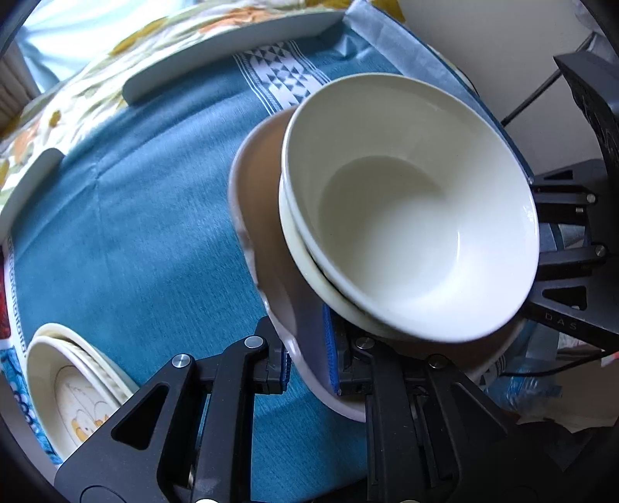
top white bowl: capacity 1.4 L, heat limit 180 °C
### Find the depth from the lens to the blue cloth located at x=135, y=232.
~13.9 centimetres.

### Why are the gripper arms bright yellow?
The gripper arms are not yellow; they are black.

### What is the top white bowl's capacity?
The top white bowl's capacity is 1.4 L.

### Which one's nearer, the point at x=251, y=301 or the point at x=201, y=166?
The point at x=251, y=301.

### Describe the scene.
A robot's black grippers are working over a table covered with a blue cloth. A stack of bowls sits near the middle, with white ones resting in a wavy-edged pinkish-brown one. More pale bowls are stacked at the lower left, and a floral fabric lies along the top left.

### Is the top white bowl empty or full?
The top white bowl is empty.

